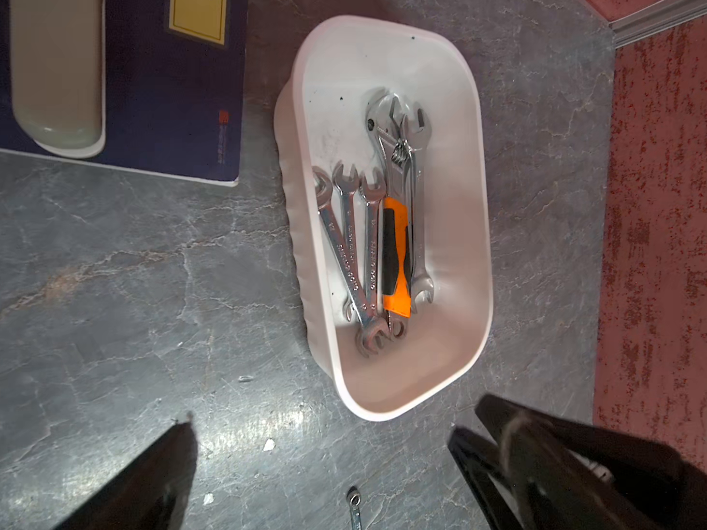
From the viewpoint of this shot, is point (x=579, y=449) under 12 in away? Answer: yes
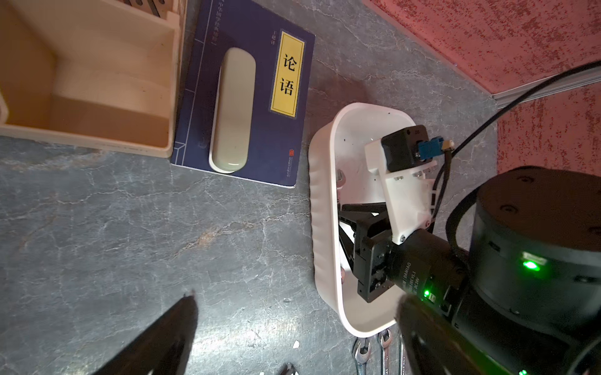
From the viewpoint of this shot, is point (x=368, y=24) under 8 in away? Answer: no
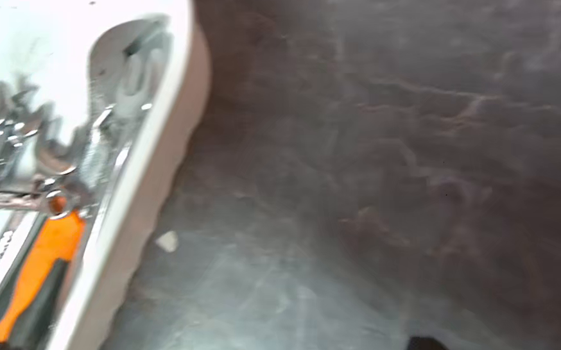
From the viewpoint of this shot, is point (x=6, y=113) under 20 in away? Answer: yes
